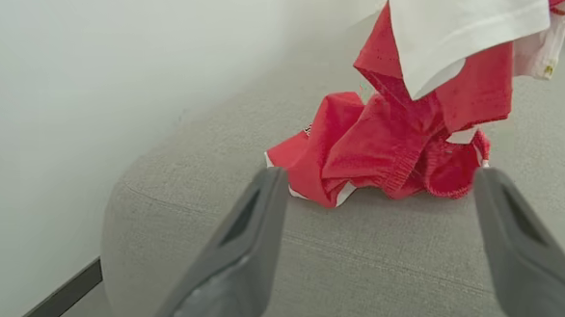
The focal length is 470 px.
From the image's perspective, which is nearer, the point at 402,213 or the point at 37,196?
the point at 402,213

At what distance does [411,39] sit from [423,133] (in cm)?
14.3

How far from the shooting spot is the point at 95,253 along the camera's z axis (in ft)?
3.09

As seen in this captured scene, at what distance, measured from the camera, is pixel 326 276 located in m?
0.47

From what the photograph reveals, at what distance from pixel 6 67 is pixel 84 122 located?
157 millimetres

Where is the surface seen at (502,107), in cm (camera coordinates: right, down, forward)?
(16.0, -3.7, 32.6)

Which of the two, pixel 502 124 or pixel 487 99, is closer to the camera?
pixel 487 99

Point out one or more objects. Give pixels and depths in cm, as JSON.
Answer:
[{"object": "grey seat", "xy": [372, 291], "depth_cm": 45.0}]

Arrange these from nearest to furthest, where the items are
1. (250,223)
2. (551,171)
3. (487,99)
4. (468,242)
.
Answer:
(250,223) → (487,99) → (468,242) → (551,171)

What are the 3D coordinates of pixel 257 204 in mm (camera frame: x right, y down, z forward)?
(-5, 9, 99)

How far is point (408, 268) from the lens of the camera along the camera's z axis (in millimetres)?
439

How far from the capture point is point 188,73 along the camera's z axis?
103.0 centimetres

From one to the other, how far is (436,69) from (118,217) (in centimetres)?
46.0

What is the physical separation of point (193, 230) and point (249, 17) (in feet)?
2.41

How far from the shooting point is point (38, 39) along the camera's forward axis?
747 mm

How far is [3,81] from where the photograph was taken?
0.72 metres

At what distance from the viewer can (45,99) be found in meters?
0.78

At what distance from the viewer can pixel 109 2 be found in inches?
32.48
